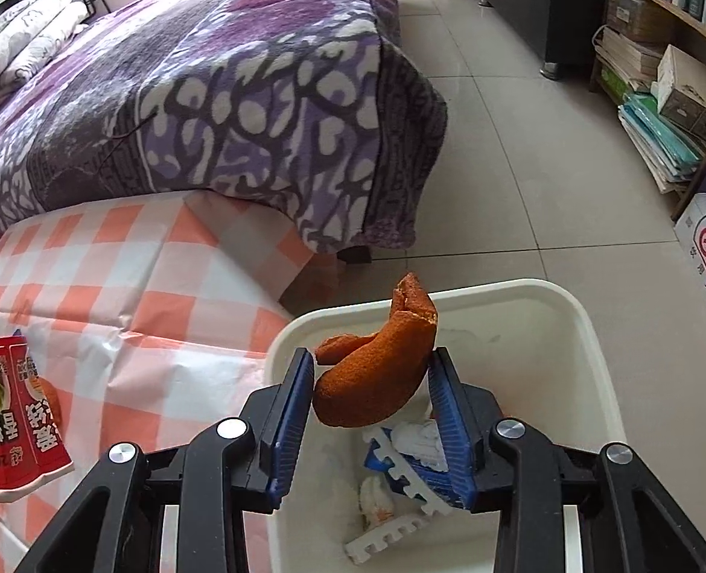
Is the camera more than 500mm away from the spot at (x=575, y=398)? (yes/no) No.
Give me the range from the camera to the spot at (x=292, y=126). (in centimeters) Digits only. 32.9
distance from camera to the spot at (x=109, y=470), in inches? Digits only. 2.4
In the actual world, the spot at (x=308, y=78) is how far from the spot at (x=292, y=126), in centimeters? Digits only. 5.1
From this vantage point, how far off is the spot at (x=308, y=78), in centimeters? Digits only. 31.7
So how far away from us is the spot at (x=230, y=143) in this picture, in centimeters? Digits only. 35.6
